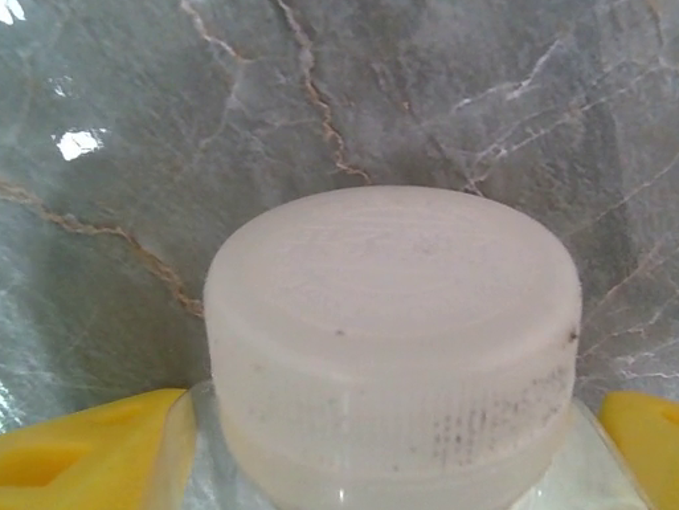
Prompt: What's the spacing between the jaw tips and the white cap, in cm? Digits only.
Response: 3.8

